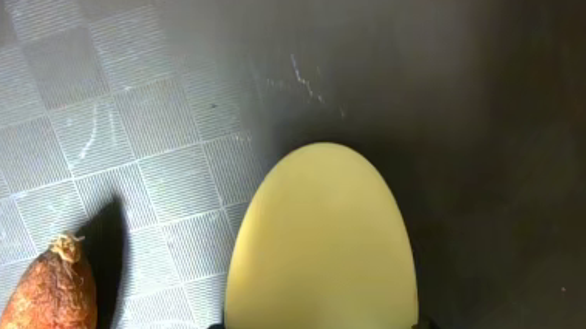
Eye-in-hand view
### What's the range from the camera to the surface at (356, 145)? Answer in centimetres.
Maybe 8.8 cm.

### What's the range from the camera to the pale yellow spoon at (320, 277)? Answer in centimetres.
Maybe 8.4 cm.

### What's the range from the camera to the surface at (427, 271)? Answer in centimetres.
Maybe 9.2 cm.

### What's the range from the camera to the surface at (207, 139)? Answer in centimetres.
Maybe 8.9 cm.

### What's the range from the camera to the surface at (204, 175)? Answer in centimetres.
Maybe 9.1 cm.

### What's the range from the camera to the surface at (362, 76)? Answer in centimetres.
Maybe 8.6 cm.

